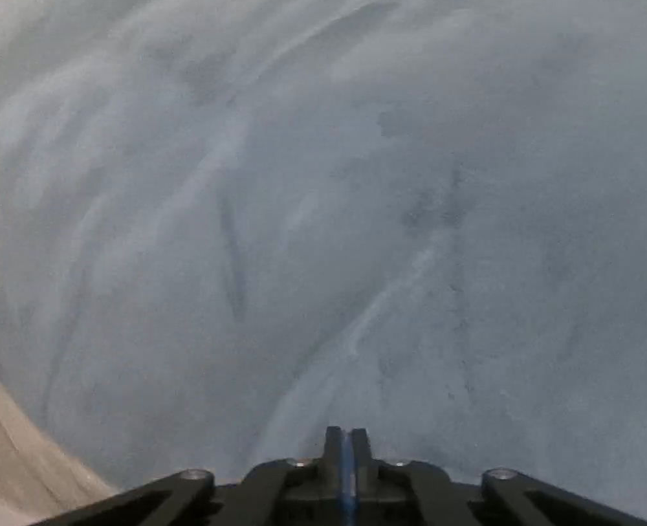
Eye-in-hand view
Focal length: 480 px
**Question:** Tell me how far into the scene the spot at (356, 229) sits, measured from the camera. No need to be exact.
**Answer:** About 9in

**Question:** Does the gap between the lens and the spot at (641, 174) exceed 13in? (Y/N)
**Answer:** N

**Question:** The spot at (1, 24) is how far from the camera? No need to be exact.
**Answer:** About 13in

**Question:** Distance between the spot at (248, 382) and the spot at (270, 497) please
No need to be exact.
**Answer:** About 4in

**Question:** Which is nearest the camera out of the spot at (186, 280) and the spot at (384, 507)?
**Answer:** The spot at (384, 507)

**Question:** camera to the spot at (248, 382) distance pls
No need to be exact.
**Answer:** About 7in

